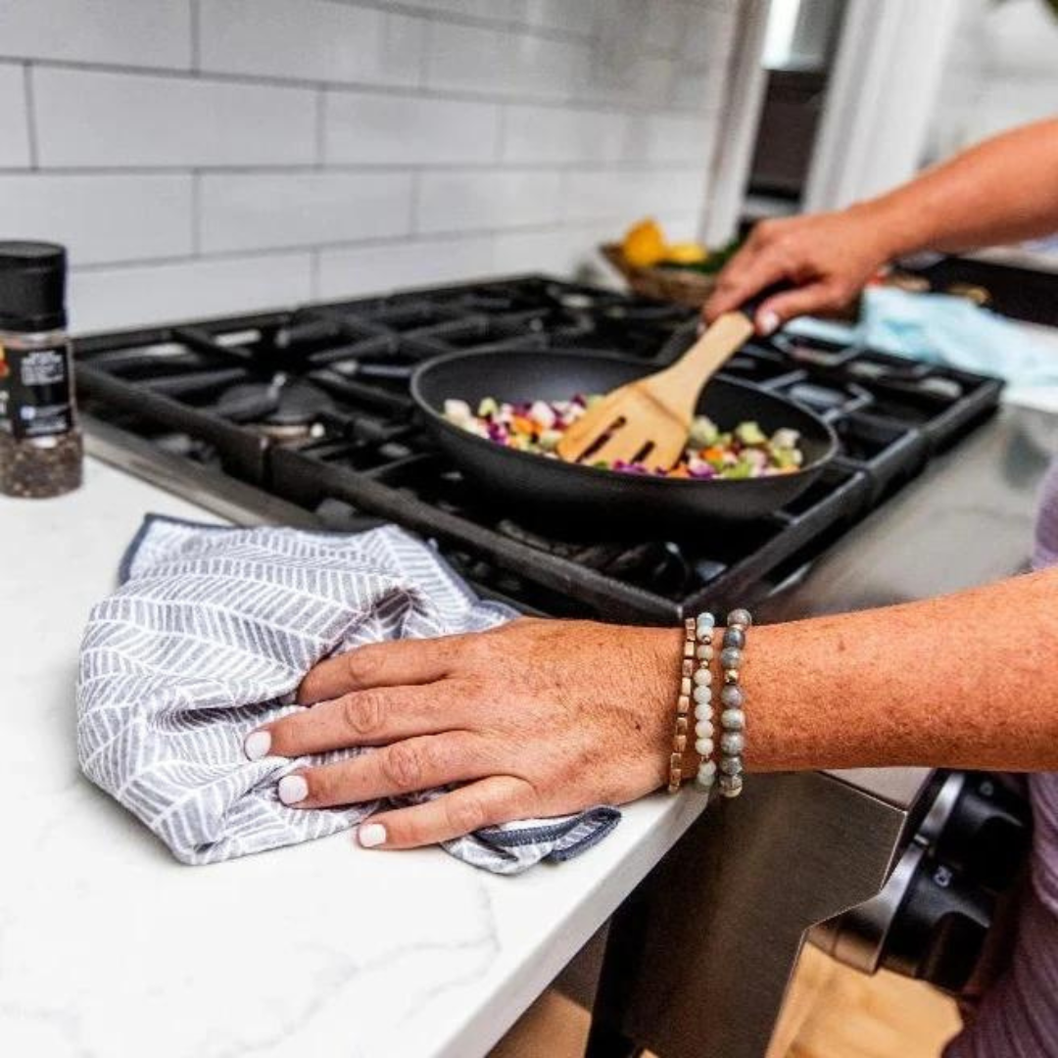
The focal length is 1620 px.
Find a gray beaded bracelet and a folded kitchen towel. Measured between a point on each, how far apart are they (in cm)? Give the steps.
Gray beaded bracelet: at (732, 702), depth ≈ 70.1 cm
Folded kitchen towel: at (247, 672), depth ≈ 70.7 cm
Difference across the image ≈ 21.1 cm
Depth difference = 70.7 - 70.1 = 0.6 cm
Straight-line distance = √(difference across the image² + depth difference²) = √(21.1² + 0.6²) = 21.1 cm
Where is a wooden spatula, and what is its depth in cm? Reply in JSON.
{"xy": [657, 402], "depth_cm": 96.9}
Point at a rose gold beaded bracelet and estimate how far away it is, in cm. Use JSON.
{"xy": [682, 708], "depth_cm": 70.4}
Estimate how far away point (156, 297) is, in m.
1.149
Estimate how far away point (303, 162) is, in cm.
121.9
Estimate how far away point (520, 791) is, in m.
0.684
